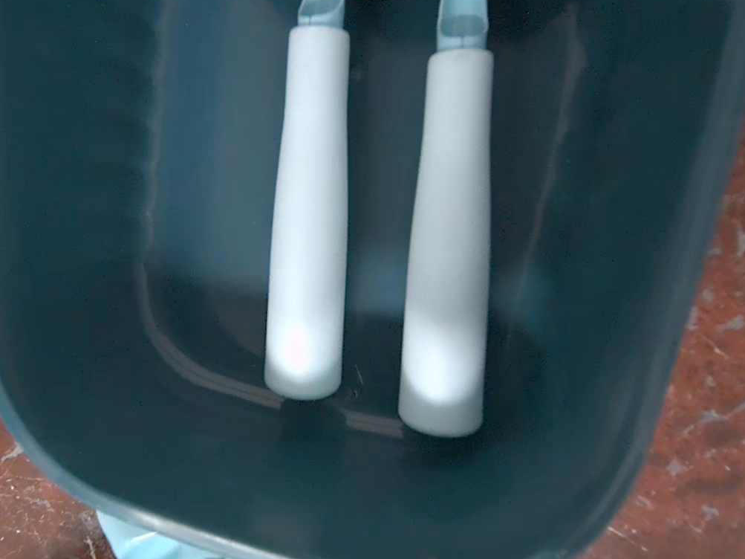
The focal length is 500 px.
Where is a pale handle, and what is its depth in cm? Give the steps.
Position in the image: (449, 257)
Opposite edges: (411, 239), (489, 244)
Size in pixels = sqrt((489 - 411)^2 + (244 - 239)^2) = 78 px
Real size: about 2.2 cm
Depth = focal length * real size / size in pixels = 500 * 2.2 / 78 = 14.1 cm
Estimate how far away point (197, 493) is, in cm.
13.7
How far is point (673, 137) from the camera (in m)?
0.10
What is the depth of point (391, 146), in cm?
16.4
